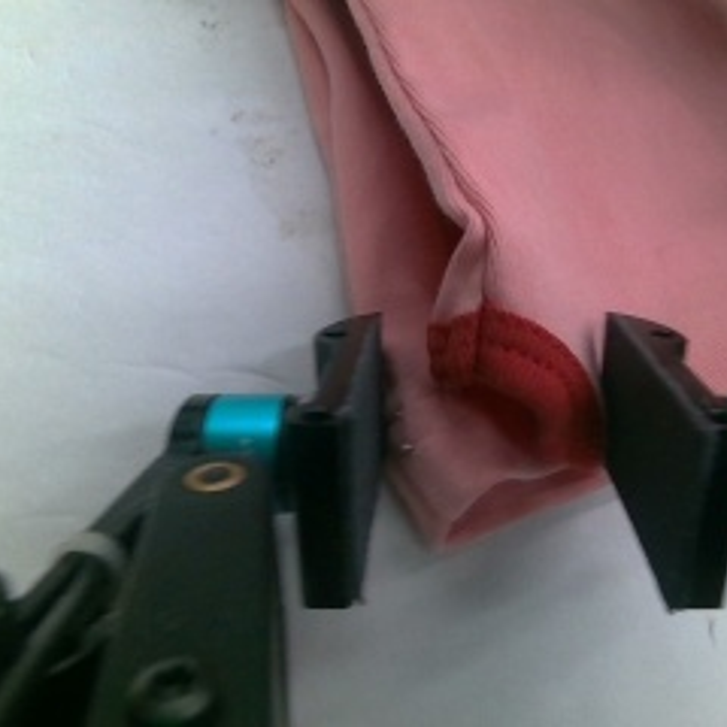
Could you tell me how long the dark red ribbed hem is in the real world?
approximately 3.0 centimetres

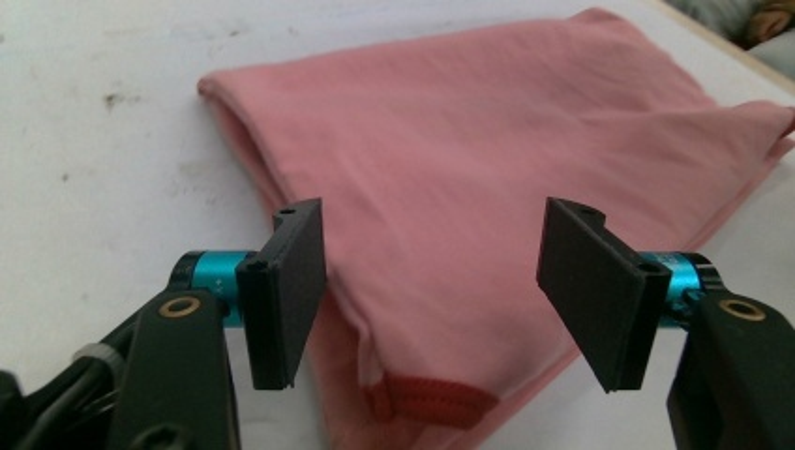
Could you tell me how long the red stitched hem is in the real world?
approximately 3.3 centimetres

